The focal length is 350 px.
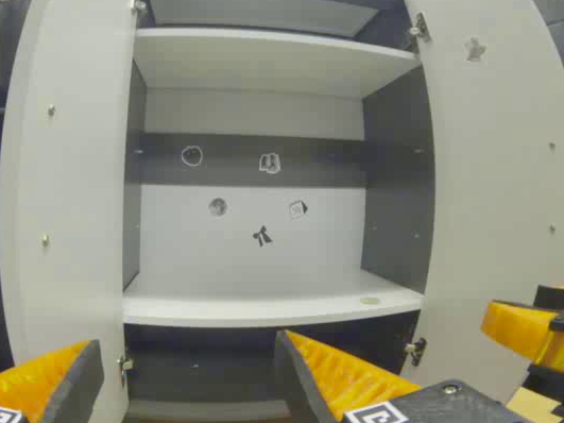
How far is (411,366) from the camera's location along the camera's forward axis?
1.042 ft

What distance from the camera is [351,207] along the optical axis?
0.47 meters

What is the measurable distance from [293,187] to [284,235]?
7.1 cm

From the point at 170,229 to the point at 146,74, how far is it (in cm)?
21.5

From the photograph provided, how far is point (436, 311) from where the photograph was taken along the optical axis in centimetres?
30.4

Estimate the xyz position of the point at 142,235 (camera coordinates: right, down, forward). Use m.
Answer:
(-0.169, 0.036, 0.392)

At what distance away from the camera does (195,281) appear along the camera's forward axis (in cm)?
41.1

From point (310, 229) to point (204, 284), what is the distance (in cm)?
16.0

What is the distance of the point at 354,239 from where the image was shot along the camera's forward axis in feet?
1.56

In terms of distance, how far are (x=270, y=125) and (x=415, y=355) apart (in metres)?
0.36

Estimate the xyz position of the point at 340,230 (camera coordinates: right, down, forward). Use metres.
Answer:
(0.082, 0.030, 0.467)

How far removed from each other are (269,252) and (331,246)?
3.52 inches

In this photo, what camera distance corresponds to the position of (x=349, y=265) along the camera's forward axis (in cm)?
47.4

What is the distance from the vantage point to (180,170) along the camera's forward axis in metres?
0.40

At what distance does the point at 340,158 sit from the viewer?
459 mm

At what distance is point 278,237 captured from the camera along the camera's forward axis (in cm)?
44.2

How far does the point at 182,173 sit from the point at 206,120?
8.3 centimetres

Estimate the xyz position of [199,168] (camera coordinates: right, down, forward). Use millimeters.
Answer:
(-101, -60, 405)
